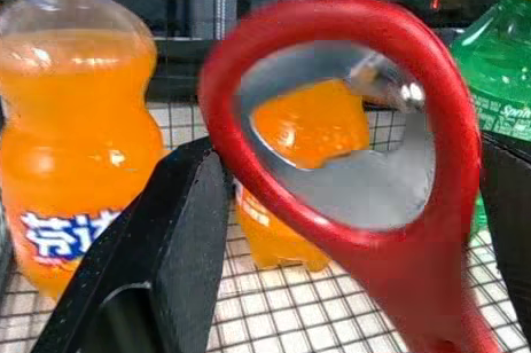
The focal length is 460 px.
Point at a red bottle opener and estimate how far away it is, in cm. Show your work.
Position in the image: (418, 263)
Endpoints: (312, 242), (466, 91)
Size in the image = √((466 − 312)² + (242 − 91)²) = 216 px
Real size ≈ 4.0 cm
Depth = focal length × real size / size in the image = 460 × 4.0 / 216 = 8.5 cm
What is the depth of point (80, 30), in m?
0.153
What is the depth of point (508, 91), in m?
0.218
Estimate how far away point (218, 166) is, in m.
0.089
